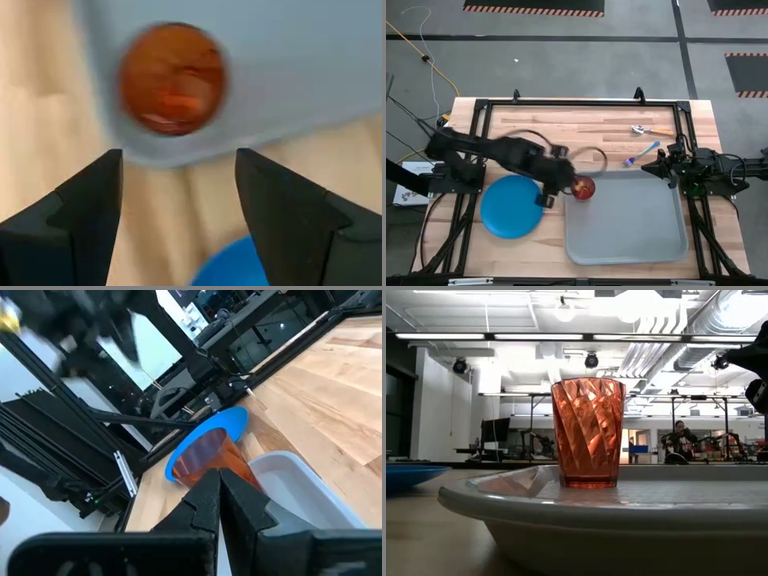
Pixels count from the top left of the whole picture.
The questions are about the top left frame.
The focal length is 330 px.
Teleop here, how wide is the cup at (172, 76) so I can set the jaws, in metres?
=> 0.088 metres or so.
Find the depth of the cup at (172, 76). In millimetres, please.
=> I'd say 267 millimetres.
